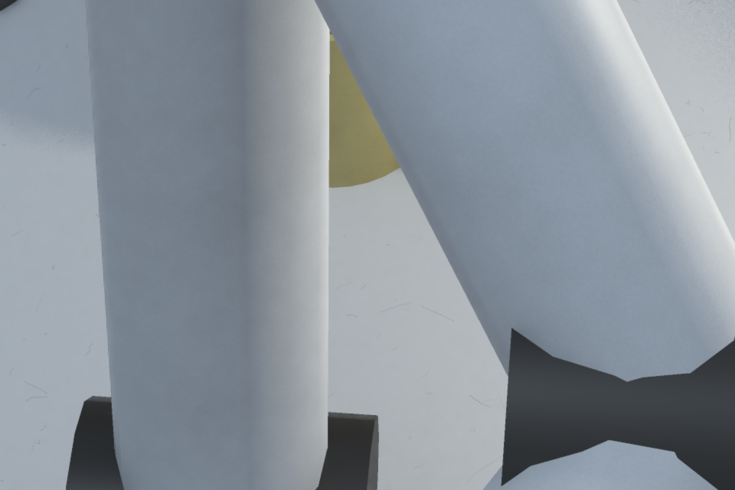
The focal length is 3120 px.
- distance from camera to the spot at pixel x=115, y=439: 97 cm
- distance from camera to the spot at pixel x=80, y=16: 126 cm
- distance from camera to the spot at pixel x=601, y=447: 76 cm
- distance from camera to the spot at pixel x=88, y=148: 122 cm
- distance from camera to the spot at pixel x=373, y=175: 121 cm
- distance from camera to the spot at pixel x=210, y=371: 90 cm
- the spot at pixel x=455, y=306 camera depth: 117 cm
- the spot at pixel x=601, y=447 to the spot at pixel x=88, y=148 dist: 50 cm
